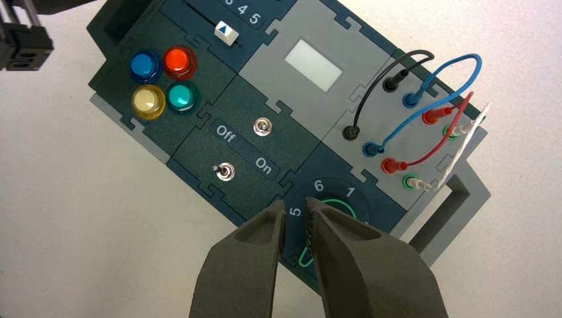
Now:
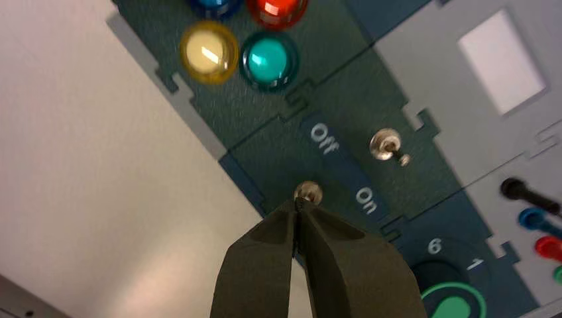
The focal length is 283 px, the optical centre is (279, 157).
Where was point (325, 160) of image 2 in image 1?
[230, 145]
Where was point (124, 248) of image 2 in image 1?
[122, 277]
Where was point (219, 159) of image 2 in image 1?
[165, 163]
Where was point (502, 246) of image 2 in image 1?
[362, 173]
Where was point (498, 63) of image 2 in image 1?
[310, 65]
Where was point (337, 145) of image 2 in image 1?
[234, 134]
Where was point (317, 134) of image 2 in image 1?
[220, 131]
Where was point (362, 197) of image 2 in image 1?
[260, 163]
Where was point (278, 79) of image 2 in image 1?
[190, 106]
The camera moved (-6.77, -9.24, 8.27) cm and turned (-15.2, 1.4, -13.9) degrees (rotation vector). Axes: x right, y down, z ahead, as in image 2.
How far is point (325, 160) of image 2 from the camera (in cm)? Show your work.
In image 1: (230, 145)
Lens distortion: small
With the camera's turn undone = (230, 145) rotated by (15.2, -1.4, 13.9) degrees = (234, 54)
Parallax in y = 54 - 160 = -106 px
Pixels from centre = 54 - 157 = -103 px
Depth = (focal length · move down - pixels from centre · move ahead) / parallax = (283 · (-9.24) - (-103) · 8.27) / (-106) = (-2614.92 - (-851.81)) / (-106) = -1763.11 / (-106) = 16.6 cm
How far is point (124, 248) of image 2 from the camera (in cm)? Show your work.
In image 1: (122, 277)
Lens distortion: small
With the camera's turn undone = (122, 277) rotated by (15.2, -1.4, 13.9) degrees = (107, 158)
Parallax in y = 158 - 248 = -90 px
Pixels from centre = 158 - 157 = 1 px
Depth = (focal length · move down - pixels from centre · move ahead) / parallax = (283 · (-9.24) - 1 · 8.27) / (-90) = (-2614.92 - 8.27) / (-90) = -2623.19 / (-90) = 29.1 cm
